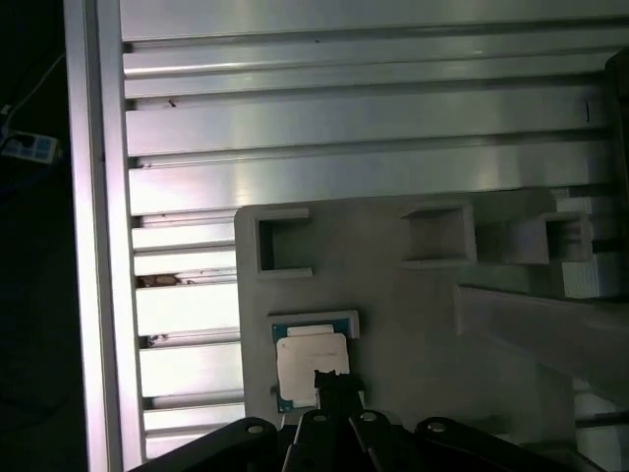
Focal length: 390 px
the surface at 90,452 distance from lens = 0.25m
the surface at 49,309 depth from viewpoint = 1.03m
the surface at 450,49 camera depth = 0.27m
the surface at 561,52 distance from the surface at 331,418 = 0.30m
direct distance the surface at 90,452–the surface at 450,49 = 0.36m
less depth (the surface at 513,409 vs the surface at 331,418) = The surface at 331,418
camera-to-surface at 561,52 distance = 0.27m
